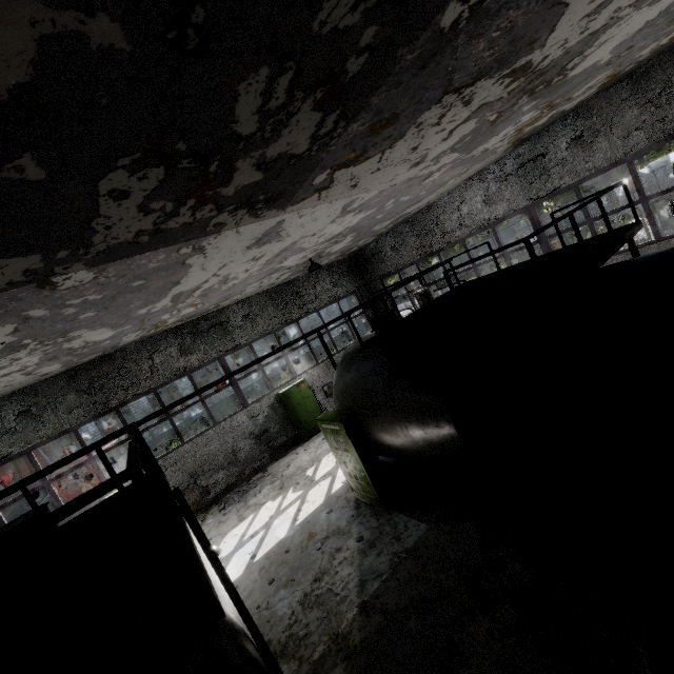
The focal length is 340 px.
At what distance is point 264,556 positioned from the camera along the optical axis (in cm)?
855

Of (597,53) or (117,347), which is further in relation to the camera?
(117,347)

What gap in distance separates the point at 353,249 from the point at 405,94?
12187mm

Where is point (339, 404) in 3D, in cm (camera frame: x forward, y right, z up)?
(900, 7, -181)

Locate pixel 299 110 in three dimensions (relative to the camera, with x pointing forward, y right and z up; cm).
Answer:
(342, -38, 230)

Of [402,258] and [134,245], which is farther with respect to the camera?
[402,258]

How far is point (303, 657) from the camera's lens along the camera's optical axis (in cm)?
554

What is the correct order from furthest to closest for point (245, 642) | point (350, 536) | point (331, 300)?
point (331, 300) → point (350, 536) → point (245, 642)

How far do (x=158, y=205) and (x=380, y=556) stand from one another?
726 centimetres

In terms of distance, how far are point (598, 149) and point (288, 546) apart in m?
13.5

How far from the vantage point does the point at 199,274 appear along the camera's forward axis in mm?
7656

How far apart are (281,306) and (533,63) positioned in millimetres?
12500

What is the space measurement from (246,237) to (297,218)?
1.14 metres

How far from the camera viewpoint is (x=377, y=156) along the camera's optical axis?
225 inches

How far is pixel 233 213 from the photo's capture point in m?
5.18

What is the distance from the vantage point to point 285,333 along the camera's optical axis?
136 feet

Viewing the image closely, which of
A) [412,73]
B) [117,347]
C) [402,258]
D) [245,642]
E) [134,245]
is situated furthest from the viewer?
[402,258]

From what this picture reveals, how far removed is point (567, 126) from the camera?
9648 mm

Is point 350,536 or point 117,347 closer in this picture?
point 350,536

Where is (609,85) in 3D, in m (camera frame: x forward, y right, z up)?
(8.63, 6.97, 6.43)

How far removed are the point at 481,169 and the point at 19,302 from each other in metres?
12.8

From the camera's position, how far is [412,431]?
22.5ft

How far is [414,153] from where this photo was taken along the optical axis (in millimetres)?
6496
